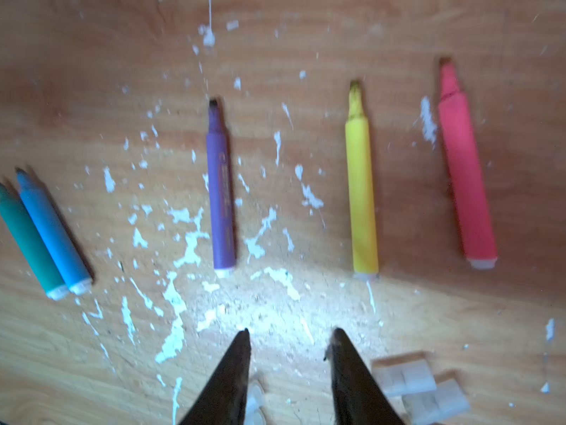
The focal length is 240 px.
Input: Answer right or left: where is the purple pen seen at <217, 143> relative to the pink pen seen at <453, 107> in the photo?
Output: Left
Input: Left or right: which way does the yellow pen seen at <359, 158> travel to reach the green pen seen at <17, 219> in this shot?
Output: Left
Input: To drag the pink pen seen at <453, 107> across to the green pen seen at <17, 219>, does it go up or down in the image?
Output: Down
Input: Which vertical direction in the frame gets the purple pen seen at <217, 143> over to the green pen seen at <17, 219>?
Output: Down
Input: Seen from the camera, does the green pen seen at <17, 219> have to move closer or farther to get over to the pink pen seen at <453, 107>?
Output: Closer
